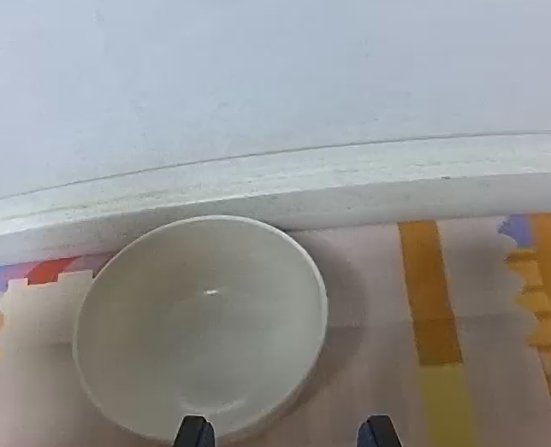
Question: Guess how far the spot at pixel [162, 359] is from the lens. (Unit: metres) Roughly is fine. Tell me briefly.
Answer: 0.28 meters, roughly.

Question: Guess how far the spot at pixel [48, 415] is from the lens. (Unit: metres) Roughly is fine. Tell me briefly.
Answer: 0.27 meters, roughly.

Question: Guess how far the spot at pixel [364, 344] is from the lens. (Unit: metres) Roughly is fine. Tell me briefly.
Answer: 0.27 meters, roughly.

